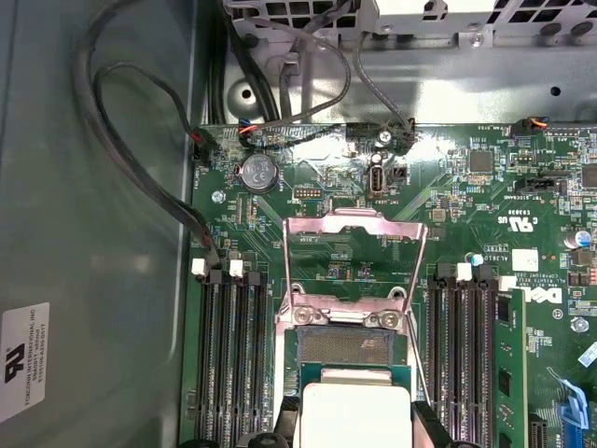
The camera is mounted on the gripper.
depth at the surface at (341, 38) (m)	0.222
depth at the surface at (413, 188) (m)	0.204
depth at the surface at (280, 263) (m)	0.204
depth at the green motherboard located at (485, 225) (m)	0.204
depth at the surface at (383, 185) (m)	0.204
